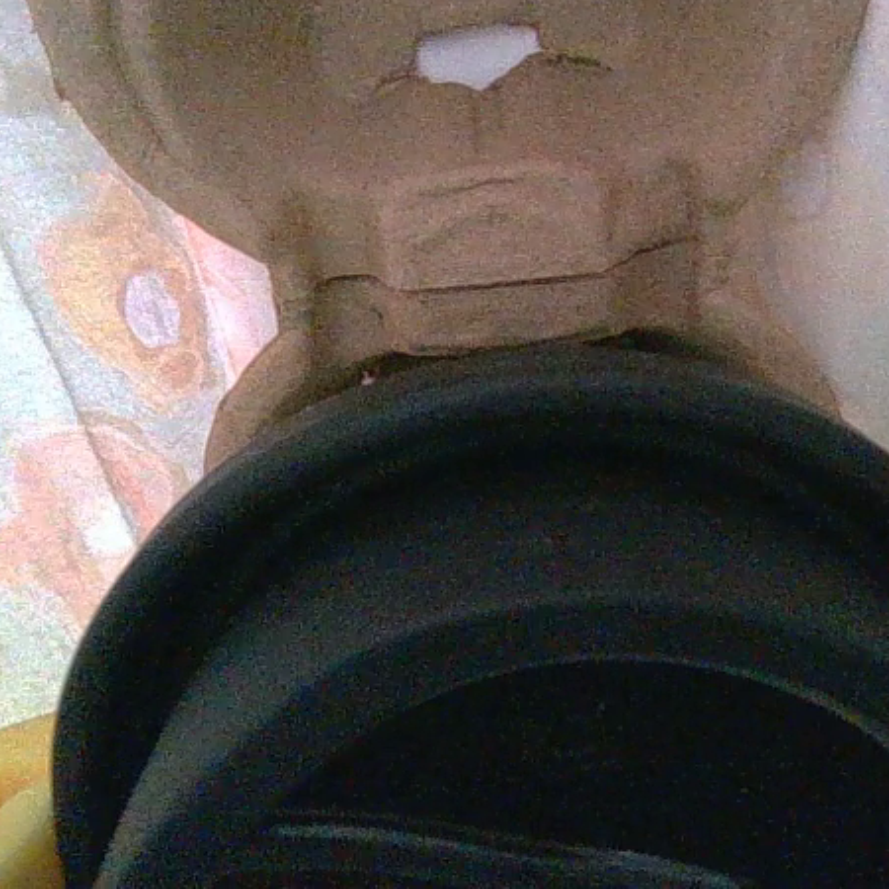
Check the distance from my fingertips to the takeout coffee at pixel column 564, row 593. Approx. 1.8 inches
